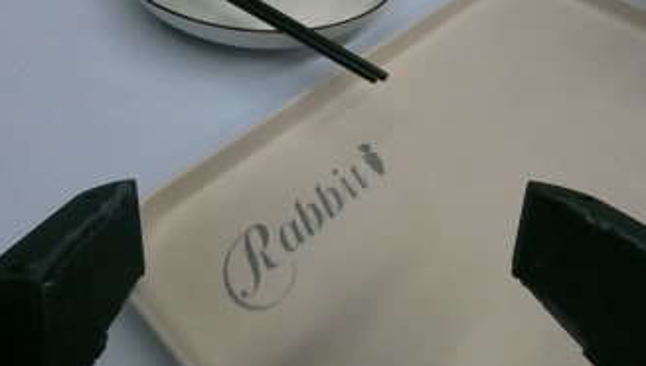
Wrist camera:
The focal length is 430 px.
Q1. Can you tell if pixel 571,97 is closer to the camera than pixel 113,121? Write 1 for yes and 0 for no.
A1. 0

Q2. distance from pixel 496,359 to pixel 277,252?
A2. 95 mm

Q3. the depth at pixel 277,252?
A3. 185 mm

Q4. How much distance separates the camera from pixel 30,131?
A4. 205 mm

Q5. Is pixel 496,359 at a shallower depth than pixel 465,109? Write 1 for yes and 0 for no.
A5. 1

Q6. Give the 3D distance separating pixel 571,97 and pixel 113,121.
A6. 267 mm

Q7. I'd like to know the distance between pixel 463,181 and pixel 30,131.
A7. 220 mm

